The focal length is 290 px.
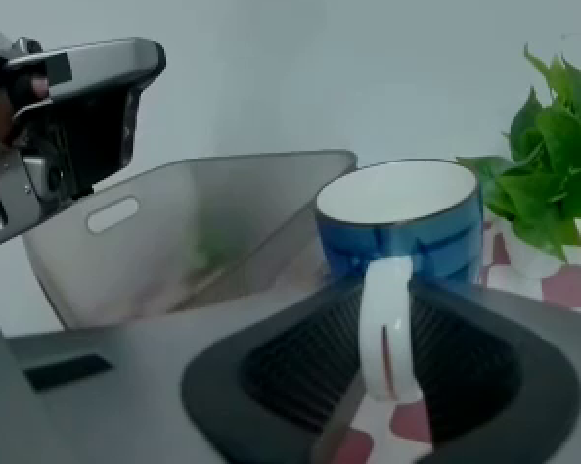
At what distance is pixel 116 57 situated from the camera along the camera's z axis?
6.82 inches

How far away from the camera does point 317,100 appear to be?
55.0 centimetres

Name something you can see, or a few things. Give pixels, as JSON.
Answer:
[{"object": "cup", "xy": [396, 216]}]

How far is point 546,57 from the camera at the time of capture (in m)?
0.259

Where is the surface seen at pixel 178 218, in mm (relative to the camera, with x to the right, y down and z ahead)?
(-189, -17, 529)

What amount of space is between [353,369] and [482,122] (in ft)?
1.446

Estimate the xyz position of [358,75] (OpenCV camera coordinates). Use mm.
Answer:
(111, -275, 466)

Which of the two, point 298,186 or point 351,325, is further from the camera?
point 298,186

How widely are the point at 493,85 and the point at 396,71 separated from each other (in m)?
0.168

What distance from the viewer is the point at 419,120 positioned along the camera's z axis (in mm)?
442

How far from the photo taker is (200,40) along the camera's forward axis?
678 mm

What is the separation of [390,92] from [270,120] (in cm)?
30.2

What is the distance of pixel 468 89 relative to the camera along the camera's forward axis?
360mm

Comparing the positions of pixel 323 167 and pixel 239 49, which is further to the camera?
pixel 239 49

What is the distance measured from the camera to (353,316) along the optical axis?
102 millimetres

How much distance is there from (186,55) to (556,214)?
89.7 centimetres

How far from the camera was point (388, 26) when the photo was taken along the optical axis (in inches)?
15.07
